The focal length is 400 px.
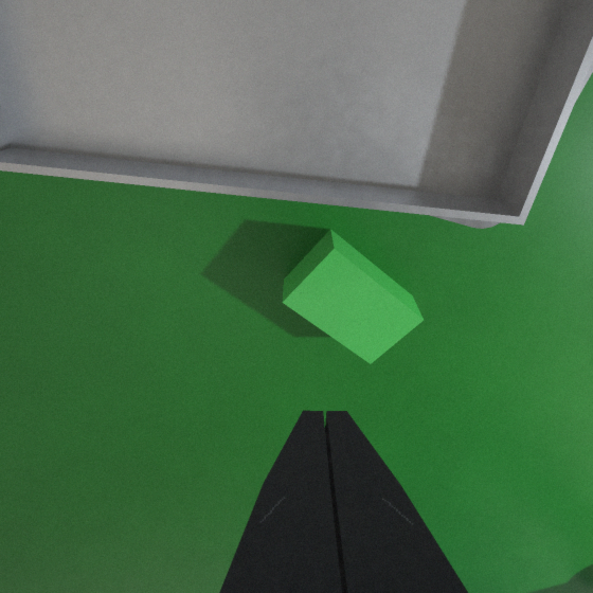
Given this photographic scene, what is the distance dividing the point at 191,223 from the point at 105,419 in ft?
0.42

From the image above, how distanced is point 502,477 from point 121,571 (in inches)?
11.14

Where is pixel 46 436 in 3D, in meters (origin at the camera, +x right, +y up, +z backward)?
(-0.142, -0.079, -0.228)

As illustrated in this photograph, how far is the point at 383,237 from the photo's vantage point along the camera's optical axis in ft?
0.54

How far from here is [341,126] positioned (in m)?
0.14

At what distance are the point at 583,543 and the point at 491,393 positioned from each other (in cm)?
17.4

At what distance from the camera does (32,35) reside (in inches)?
4.96

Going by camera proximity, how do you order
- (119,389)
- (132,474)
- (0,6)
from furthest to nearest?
(132,474) → (119,389) → (0,6)

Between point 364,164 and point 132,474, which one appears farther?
point 132,474

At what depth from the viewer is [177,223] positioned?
0.529 feet

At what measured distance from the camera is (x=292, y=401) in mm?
212

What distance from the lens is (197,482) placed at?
248 mm

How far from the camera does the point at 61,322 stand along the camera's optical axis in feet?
0.61

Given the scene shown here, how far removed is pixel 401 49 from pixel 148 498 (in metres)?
0.28

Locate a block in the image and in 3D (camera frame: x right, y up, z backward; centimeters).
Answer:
(351, 299), at (2.1, -0.1, -15.7)

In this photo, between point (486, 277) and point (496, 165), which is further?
point (486, 277)

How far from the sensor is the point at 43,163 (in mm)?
131

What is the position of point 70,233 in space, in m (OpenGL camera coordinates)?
(-0.092, 0.026, -0.164)
